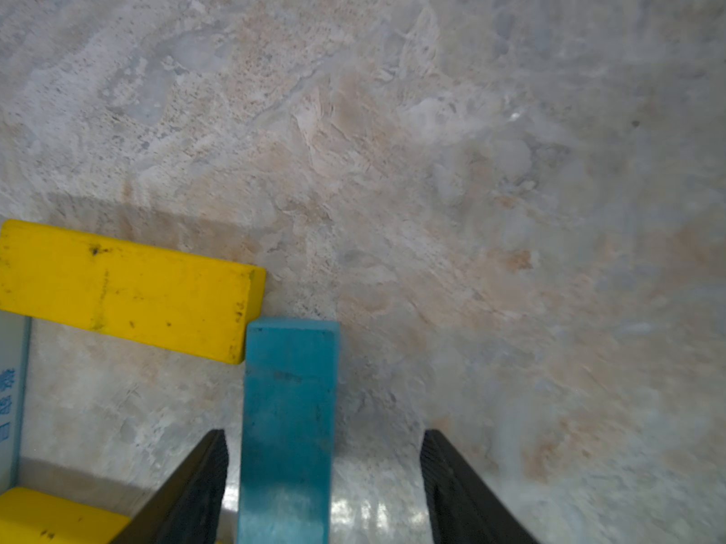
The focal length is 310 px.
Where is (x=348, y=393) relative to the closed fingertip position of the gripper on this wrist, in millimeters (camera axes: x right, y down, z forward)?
(5, -11, 14)

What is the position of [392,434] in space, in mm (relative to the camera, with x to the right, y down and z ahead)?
(10, 53, 108)

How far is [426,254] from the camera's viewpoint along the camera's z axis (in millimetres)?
108

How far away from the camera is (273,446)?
0.093 m

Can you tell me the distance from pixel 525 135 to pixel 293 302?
0.311 feet

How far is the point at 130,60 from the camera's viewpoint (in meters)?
0.106

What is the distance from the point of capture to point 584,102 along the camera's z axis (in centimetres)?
10.9

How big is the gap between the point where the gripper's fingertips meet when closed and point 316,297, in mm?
45

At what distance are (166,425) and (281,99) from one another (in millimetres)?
120

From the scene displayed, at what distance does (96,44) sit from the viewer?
0.105m

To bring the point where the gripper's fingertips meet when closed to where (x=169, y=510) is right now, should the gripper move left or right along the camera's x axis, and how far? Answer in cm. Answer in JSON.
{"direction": "left", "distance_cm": 3.0}

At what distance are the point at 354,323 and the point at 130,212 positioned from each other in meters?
0.092

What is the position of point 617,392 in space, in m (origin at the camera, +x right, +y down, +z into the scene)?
(0.082, 0.037, 0.110)

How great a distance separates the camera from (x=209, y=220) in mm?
107

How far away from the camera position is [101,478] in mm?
106

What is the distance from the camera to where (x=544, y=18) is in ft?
0.357

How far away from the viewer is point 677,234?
0.110m

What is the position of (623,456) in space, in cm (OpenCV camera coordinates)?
(8.4, 5.6, 11.0)

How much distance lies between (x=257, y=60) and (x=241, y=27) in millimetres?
13

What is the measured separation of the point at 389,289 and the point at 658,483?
4.06 inches

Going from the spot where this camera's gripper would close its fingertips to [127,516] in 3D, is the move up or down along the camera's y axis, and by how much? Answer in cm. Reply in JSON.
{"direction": "down", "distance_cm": 3.6}

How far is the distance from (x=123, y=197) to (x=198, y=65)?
0.054 meters
